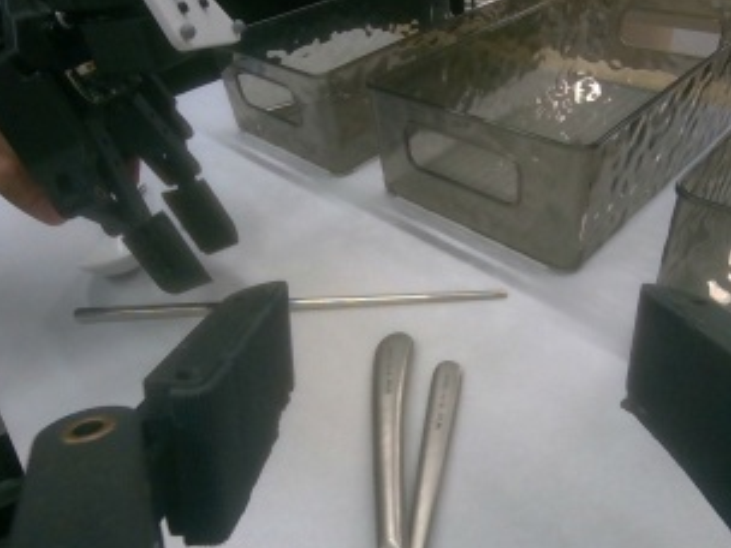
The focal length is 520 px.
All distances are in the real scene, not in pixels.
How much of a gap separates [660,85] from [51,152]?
444 millimetres

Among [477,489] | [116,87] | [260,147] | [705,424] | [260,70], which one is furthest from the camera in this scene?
[260,147]

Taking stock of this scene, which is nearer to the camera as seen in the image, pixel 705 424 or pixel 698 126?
pixel 705 424

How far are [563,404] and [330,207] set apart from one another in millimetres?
207

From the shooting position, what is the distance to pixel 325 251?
1.070ft

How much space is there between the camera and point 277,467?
21.8cm

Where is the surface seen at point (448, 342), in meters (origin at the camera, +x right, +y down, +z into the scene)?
(0.041, 0.034, 0.254)

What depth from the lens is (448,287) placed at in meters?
0.284

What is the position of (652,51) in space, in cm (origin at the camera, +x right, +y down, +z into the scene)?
(24.1, -18.7, 41.8)

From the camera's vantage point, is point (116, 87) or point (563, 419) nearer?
point (563, 419)

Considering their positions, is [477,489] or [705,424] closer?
[705,424]

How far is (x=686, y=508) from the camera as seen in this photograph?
6.92 inches

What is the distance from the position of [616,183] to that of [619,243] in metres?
0.043

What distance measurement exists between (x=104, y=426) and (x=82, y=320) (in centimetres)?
27.4

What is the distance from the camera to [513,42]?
39.8 cm

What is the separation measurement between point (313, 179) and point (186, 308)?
0.144 metres

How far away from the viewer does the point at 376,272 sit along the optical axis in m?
0.303

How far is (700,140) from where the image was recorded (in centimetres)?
33.0

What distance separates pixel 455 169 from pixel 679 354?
0.243 metres

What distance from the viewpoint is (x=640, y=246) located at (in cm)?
28.4

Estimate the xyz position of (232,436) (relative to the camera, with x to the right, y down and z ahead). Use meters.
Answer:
(-0.018, 0.022, 0.073)

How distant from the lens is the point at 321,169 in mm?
404

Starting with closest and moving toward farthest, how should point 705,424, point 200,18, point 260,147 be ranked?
1. point 705,424
2. point 200,18
3. point 260,147
